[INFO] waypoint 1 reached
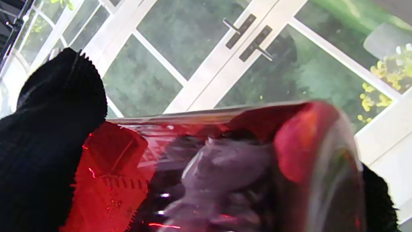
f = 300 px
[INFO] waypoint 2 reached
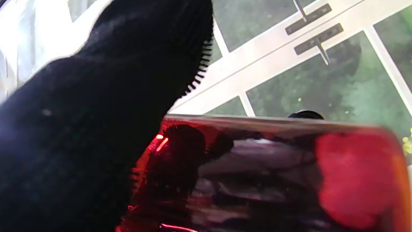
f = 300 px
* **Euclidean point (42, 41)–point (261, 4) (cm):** 64
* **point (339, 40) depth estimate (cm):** 52
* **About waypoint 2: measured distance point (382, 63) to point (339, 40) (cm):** 7
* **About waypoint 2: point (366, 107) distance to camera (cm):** 49
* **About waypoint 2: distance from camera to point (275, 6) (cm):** 58
